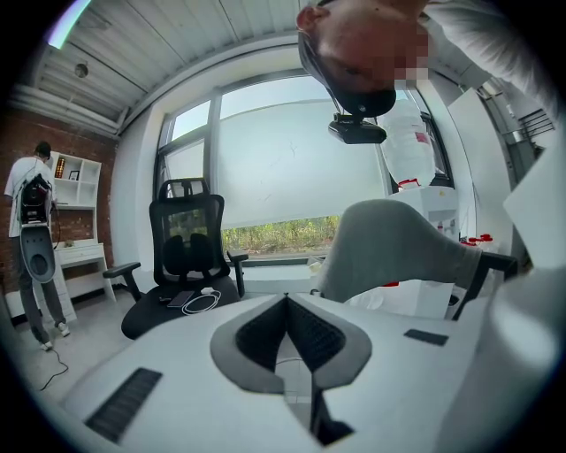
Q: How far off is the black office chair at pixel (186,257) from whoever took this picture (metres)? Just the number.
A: 0.725
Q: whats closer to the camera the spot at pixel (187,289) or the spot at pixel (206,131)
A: spot at pixel (187,289)
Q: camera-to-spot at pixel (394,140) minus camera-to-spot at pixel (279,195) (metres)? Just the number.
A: -0.691
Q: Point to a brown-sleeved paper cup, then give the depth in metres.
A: Not found
